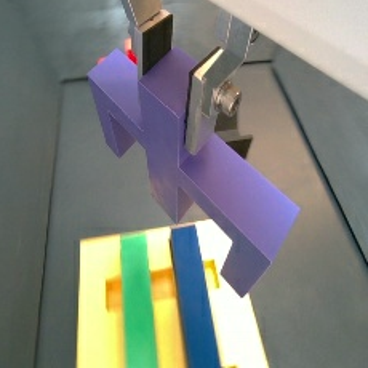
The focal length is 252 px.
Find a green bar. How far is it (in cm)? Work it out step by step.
Position in the image: (144, 303)
Edge pixels: (124, 302), (151, 300)
Size in the image = sqrt((151 - 124)**2 + (302 - 300)**2) = 27 px
True size ~ 3.4 cm
Depth = focal length * true size / size in the image = 252 * 3.4 / 27 = 31.7 cm
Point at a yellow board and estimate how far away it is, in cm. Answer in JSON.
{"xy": [100, 319], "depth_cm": 32.6}
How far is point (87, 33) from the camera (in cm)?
60.9
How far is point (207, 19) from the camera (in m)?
0.651
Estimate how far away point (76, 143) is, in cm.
53.3
